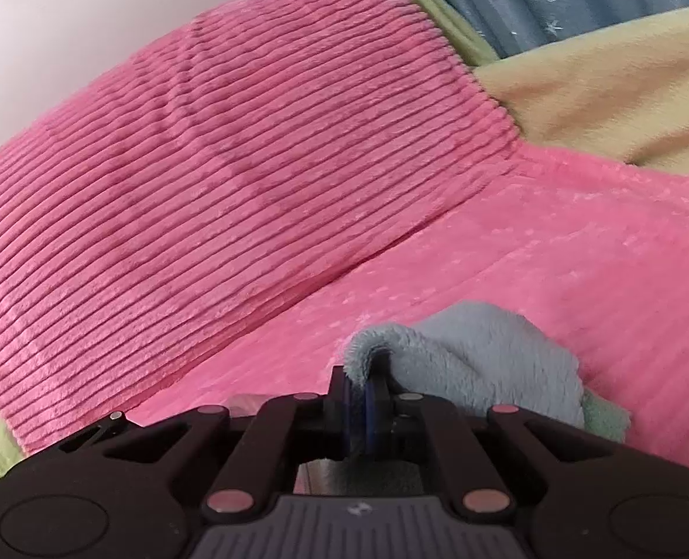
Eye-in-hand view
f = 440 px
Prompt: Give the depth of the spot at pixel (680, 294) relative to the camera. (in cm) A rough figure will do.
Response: About 21 cm from the camera.

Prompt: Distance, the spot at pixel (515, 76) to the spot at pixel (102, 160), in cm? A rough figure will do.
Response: My estimate is 55 cm.

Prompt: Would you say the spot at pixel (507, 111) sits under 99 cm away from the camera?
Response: Yes.

